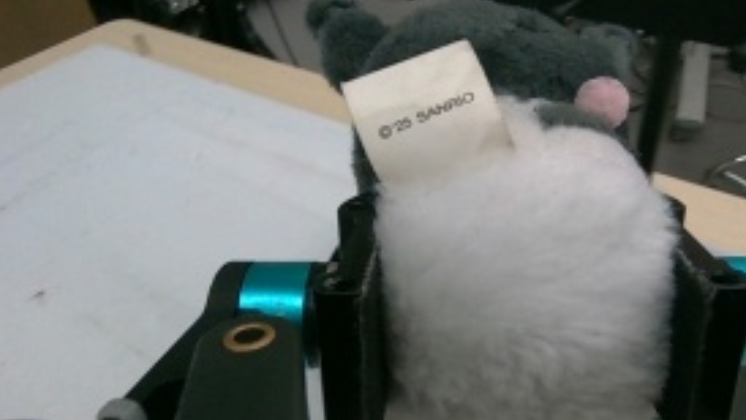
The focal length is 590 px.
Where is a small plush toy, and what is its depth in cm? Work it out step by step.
Position in the image: (526, 233)
Edge pixels: (381, 255), (666, 207)
Span in the image = sqrt((666 - 381)^2 + (255 - 207)^2) = 289 px
Actual span ≈ 4.3 cm
Distance from the camera = focal length * actual span / span in the image = 590 * 4.3 / 289 = 8.8 cm
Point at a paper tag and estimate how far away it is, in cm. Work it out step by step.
Position in the image: (426, 110)
Edge pixels: (406, 60), (445, 165)
Span in the image = sqrt((445 - 406)^2 + (165 - 60)^2) = 112 px
Actual span ≈ 1.7 cm
Distance from the camera = focal length * actual span / span in the image = 590 * 1.7 / 112 = 9.0 cm
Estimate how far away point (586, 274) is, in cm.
8.2
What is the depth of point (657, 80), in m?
0.258
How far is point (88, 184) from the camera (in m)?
0.463
